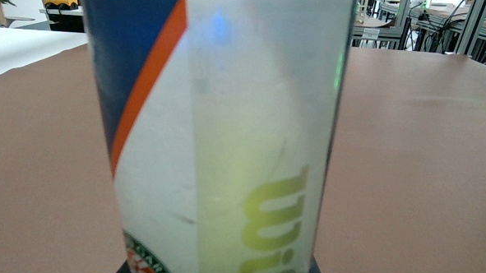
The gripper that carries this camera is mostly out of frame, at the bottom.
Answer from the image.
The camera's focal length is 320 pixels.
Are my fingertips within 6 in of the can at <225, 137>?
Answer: yes
